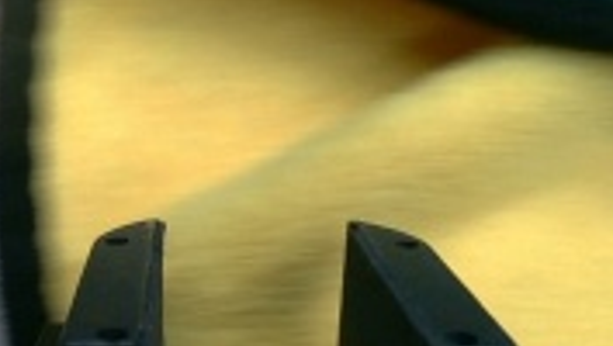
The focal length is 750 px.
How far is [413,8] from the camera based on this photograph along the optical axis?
0.502 feet

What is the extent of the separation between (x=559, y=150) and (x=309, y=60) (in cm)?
4.4

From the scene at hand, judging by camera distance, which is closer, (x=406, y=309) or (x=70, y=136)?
(x=406, y=309)

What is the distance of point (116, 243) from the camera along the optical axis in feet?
0.299

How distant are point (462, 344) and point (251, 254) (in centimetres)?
3.7

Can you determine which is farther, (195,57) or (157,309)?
(195,57)

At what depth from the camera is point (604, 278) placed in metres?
0.124

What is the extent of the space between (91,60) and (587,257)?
0.282 ft

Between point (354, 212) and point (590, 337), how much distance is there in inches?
1.58

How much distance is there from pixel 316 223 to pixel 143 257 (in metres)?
0.031

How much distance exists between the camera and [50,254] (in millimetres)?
112

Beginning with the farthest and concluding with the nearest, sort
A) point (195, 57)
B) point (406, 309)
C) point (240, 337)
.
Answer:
point (195, 57), point (240, 337), point (406, 309)

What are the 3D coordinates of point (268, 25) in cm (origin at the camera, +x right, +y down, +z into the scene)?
(-0.8, -2.7, 14.1)

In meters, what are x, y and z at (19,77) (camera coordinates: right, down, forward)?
(-0.053, -0.018, 0.134)

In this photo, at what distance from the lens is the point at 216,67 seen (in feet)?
0.433

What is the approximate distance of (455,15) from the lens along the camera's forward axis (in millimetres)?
152

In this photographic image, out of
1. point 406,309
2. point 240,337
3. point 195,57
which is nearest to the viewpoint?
point 406,309

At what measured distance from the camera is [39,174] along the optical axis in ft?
0.392

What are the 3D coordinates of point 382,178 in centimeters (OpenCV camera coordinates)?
(1.1, 0.1, 11.6)

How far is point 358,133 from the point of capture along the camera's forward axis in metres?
0.118

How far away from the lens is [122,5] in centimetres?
13.5

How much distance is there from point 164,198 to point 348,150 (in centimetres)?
2.9

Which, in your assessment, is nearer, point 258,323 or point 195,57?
point 258,323
